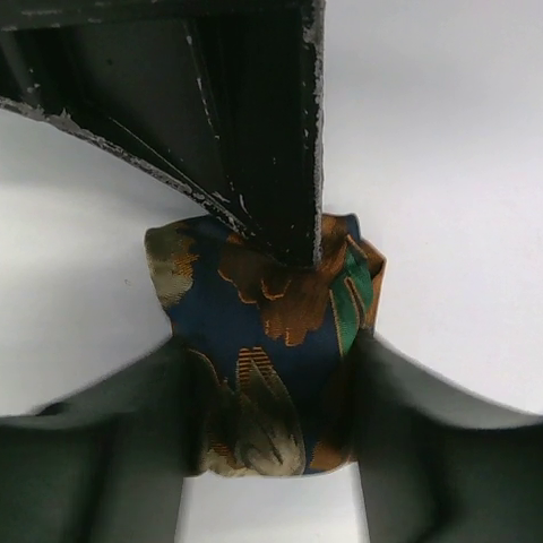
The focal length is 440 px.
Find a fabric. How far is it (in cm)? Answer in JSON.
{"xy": [269, 328], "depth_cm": 11.8}
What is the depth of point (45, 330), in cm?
17.0
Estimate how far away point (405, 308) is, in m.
0.169
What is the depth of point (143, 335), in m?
0.171
